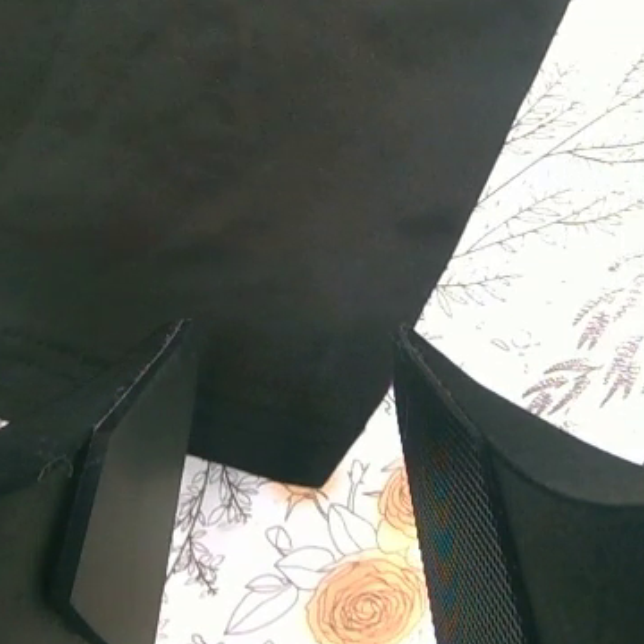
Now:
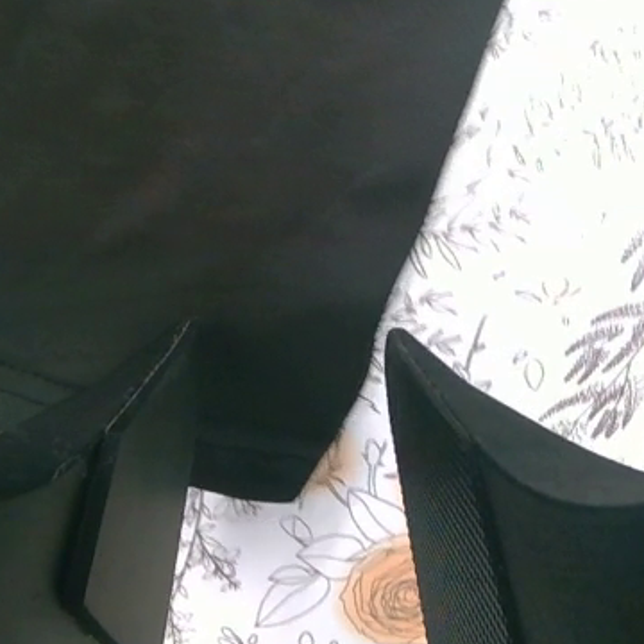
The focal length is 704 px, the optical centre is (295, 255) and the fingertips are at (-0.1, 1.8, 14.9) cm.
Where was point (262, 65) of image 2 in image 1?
[336, 112]
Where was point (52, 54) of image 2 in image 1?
[164, 76]
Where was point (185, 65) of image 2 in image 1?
[274, 101]
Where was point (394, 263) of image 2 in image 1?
[425, 288]
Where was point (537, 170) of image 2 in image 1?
[520, 244]
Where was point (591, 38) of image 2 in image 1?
[573, 146]
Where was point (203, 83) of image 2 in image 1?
[286, 118]
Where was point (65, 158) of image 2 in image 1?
[157, 167]
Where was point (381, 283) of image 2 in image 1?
[412, 303]
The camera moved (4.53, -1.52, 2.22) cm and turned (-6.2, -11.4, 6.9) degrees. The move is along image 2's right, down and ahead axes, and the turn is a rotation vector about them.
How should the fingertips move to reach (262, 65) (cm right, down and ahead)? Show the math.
Match in image 1: (336, 112)
Lens distortion: small
Corrected for the turn = (336, 112) rotated by (6.2, 11.4, -6.9) degrees = (460, 12)
Disparity in x = 460 - 262 = 198 px
Pixels from centre = 460 - 295 = 165 px
Depth = (focal length * move right - pixels from centre * move ahead) / disparity = (704 * 4.53 - 165 * 2.22) / 198 = (3189.12 - 366.3) / 198 = 2822.82 / 198 = 14.3 cm
Right of the camera = (x - centre x) * depth / focal length = (262 - 295) * 14.3 / 704 = -0.7 cm
Down from the camera = (y - centre y) * depth / focal length = (65 - 255) * 14.3 / 704 = -3.9 cm
Offset = (right, down, depth) - fingertips = (-0.7, -3.9, 14.3) - (-0.1, 1.8, 14.9) = (-0.6, -5.7, -0.6) cm
Would closing now pinch that exact spot? no
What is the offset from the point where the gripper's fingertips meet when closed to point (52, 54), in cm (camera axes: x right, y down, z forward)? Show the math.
Match in image 1: (164, 76)
Lens distortion: small
Corrected for the turn = (164, 76) rotated by (6.2, 11.4, -6.9) degrees = (278, 6)
Disparity in x = 278 - 52 = 226 px
Pixels from centre = 278 - 295 = -17 px
Depth = (focal length * move right - pixels from centre * move ahead) / disparity = (704 * 4.53 - (-17) * 2.22) / 226 = (3189.12 - (-37.74)) / 226 = 3226.86 / 226 = 14.3 cm
Right of the camera = (x - centre x) * depth / focal length = (52 - 295) * 14.3 / 704 = -4.9 cm
Down from the camera = (y - centre y) * depth / focal length = (54 - 255) * 14.3 / 704 = -4.1 cm
Offset = (right, down, depth) - fingertips = (-4.9, -4.1, 14.3) - (-0.1, 1.8, 14.9) = (-4.8, -5.9, -0.6) cm
Would closing now pinch that exact spot? no
